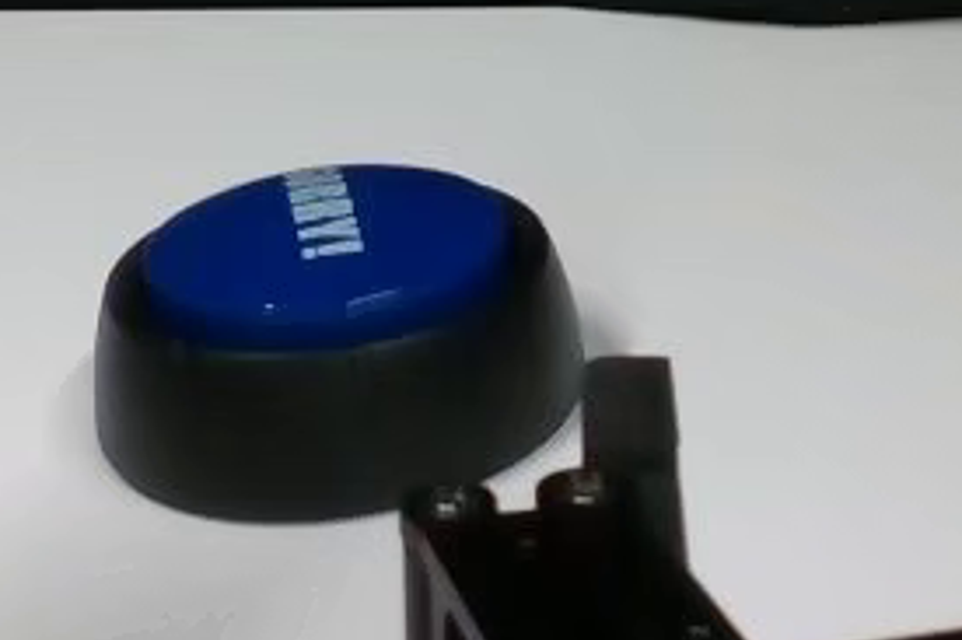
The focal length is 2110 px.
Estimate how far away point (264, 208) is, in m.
0.376
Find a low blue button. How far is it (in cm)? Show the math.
Pixel: (337, 253)
Opposite edges: (143, 285), (510, 233)
Apparent size = √((510 - 143)² + (285 - 233)²) = 371 px
True size ≈ 6.4 cm
Depth = focal length × true size / apparent size = 2110 × 6.4 / 371 = 36.4 cm
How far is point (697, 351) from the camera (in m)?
0.396
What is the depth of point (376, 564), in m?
0.332
